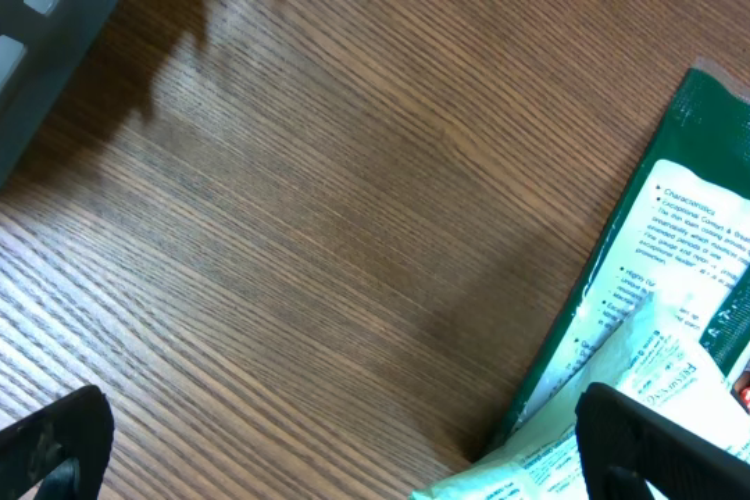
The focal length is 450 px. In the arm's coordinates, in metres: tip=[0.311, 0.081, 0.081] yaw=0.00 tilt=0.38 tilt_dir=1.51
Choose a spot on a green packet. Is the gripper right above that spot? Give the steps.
Green packet: at (696, 235)
Where the gripper would land: (339, 315)
Error right in the image ≈ 0.139 m
Error up in the image ≈ 0.035 m
Image right, in the arm's axes = (cos(yaw), sin(yaw)) = (cos(0.00), sin(0.00)) = (1.000, 0.000)
Image up, in the arm's axes = (-sin(yaw), cos(yaw)) = (0.000, 1.000)
Move = error right × image right + error up × image up = 0.139 × (1.000, 0.000) + 0.035 × (0.000, 1.000) = (0.139, 0.035) m
Goal = tip + move = (0.311, 0.081) + (0.139, 0.035) = (0.450, 0.116) m
Length of the move = √(0.139² + 0.035²) = 0.143 m
Lined up (within 0.02 m)? 0.143 ≥ 0.02, so no
